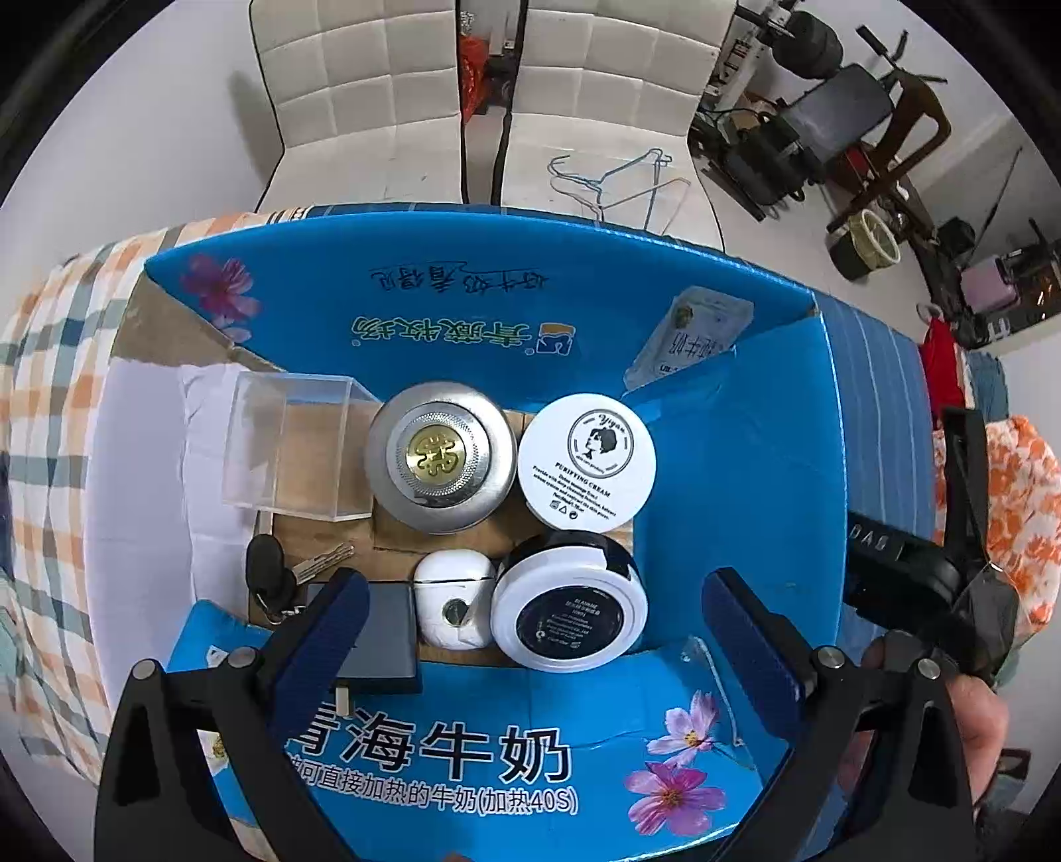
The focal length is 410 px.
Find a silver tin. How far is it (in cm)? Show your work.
Location: (439, 453)
Edge pixels: (440, 381), (440, 534)
Span in the image = 534 - 381 = 153 px
Real span ≈ 6.7 cm
Depth = focal length * real span / span in the image = 410 * 6.7 / 153 = 18.0 cm
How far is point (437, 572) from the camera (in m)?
0.196
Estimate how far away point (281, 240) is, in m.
0.123
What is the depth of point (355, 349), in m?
0.185
